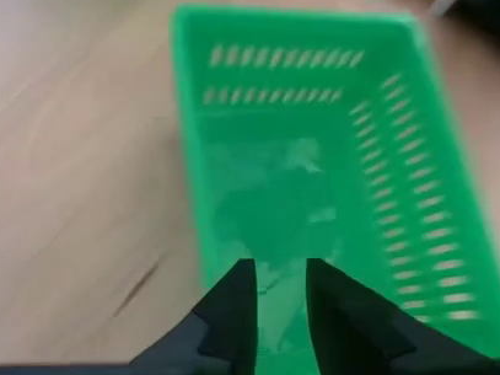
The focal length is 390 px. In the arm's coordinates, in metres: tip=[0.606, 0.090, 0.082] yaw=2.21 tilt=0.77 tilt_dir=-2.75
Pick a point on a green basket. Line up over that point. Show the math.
Green basket: at (345, 202)
Going straight down, the gripper lands at: (232, 315)
Gap right in the image ~ 0.059 m
Gap up in the image ~ 0.059 m
Image right, in the arm's axes = (cos(yaw), sin(yaw)) = (cos(2.21), sin(2.21)) = (-0.597, 0.803)
Image up, in the arm's axes = (-sin(yaw), cos(yaw)) = (-0.803, -0.597)
Move = gap right * image right + gap up * image up = 0.059 * (-0.597, 0.803) + 0.059 * (-0.803, -0.597) = (-0.083, 0.012) m
New position = tip + move = (0.606, 0.090) + (-0.083, 0.012) = (0.523, 0.102) m
Length of the move = sqrt((-0.083)**2 + 0.012**2) = 0.084 m
Lined up before moving (within 0.02 m)? 0.084 >= 0.02, so no
